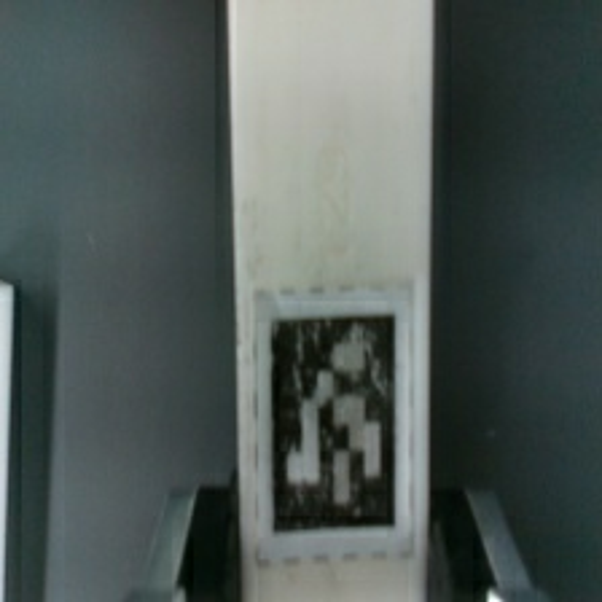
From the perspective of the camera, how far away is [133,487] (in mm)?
191

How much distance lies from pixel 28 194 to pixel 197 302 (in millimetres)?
107

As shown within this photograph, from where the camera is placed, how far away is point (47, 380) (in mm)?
212

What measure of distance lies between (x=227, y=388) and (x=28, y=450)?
0.404ft

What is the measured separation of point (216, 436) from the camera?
0.568ft

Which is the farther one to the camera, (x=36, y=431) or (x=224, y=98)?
(x=36, y=431)

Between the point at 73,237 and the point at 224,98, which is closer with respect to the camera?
the point at 224,98

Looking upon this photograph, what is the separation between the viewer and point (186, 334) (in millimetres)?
178

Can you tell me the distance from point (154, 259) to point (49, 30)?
0.09m

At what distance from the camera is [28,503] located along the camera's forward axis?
220mm

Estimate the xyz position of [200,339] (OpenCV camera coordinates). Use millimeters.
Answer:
(-43, 10, 175)

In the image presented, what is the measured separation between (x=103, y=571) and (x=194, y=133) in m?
0.12

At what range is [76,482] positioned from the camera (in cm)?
20.5

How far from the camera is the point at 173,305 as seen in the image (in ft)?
0.59

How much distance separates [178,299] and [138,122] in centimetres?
4.8

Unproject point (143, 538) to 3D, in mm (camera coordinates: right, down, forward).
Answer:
(-72, 61, 189)

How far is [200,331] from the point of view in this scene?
0.573 feet

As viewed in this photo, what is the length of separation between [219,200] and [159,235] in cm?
3.1

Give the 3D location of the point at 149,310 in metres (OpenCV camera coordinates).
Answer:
(-0.068, 0.003, 0.185)

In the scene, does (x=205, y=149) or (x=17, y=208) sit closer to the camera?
(x=205, y=149)

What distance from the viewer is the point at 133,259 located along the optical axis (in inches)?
7.40
